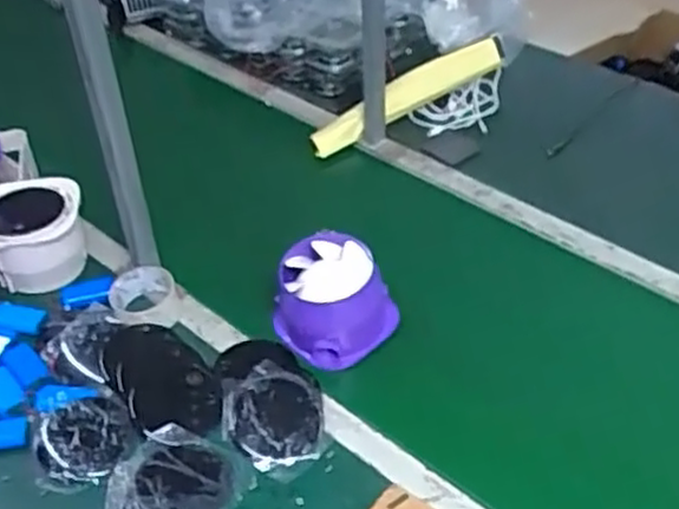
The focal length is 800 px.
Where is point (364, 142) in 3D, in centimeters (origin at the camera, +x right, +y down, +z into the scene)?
(4.0, -17.9, 130.1)

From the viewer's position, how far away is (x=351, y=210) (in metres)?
1.295

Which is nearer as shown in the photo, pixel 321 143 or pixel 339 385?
pixel 339 385

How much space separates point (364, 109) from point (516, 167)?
10.40 inches

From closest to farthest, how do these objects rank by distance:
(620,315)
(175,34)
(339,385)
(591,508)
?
1. (591,508)
2. (620,315)
3. (339,385)
4. (175,34)

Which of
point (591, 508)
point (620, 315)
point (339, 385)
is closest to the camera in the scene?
point (591, 508)

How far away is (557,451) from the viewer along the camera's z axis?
931 mm

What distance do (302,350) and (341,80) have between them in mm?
605

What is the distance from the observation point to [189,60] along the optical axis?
160.9 cm

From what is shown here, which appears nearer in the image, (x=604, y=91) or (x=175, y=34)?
(x=604, y=91)

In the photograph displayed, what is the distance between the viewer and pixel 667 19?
7.926ft

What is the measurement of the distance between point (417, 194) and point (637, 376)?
1.469ft

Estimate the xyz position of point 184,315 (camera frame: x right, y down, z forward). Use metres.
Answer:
(-0.201, 0.081, 1.036)

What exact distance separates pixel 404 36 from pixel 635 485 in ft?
3.070

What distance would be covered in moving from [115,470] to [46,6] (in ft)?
4.399

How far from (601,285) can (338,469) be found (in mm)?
463

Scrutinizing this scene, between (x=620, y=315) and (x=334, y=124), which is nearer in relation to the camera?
(x=620, y=315)

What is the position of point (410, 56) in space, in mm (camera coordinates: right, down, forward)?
(130, -364, 1502)

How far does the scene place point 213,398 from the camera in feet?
2.979

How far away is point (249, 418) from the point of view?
88.9 centimetres

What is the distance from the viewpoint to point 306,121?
4.561 ft

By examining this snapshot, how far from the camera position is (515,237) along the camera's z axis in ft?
3.831

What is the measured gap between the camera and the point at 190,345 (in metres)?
0.994
